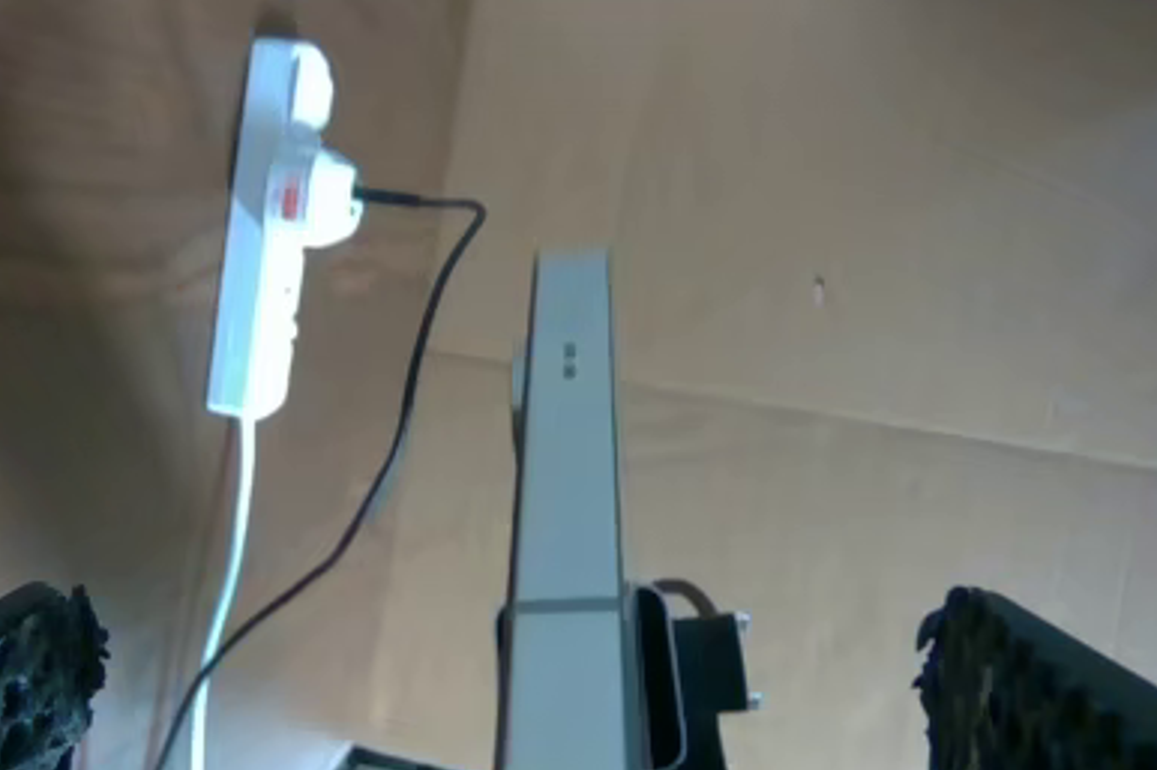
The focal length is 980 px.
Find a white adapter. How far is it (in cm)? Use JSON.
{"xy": [295, 208], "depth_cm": 49.9}
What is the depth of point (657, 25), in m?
0.909
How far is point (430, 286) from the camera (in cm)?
94.4
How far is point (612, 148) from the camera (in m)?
0.914
